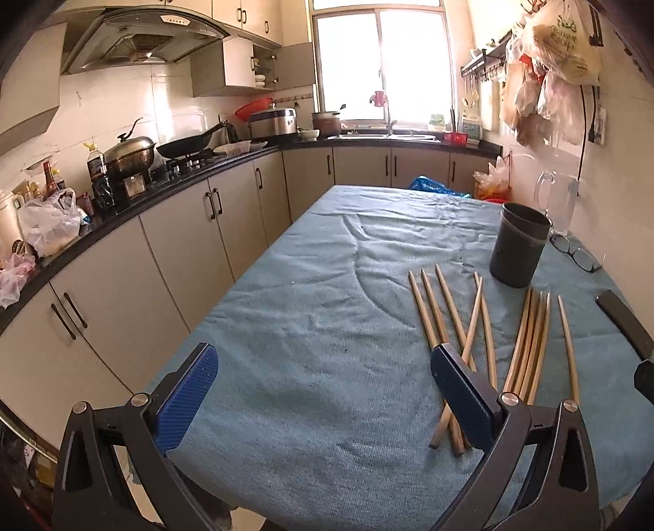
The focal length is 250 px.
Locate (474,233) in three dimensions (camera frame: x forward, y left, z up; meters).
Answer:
(0.422, -0.289, 0.076)

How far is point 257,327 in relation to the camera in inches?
10.12

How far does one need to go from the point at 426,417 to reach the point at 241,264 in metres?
1.279

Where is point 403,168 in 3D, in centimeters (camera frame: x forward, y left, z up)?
(139.7, -47.7, 63.6)

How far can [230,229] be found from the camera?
118.3 centimetres

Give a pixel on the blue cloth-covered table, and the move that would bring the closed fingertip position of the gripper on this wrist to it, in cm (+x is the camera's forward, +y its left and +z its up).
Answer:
[307, 327], offset (12.5, 1.9, -2.2)

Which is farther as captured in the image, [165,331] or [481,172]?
[481,172]

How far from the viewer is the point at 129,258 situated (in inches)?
25.37

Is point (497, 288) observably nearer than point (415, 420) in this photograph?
No

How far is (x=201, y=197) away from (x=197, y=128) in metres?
0.895

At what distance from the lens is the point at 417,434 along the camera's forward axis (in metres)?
0.150

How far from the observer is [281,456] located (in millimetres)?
143

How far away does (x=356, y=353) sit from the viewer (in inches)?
8.83

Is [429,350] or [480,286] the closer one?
[429,350]

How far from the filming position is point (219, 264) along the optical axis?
1.132 metres

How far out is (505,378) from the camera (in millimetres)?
177

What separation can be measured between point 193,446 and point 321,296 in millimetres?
214

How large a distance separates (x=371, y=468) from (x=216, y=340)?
0.194 metres
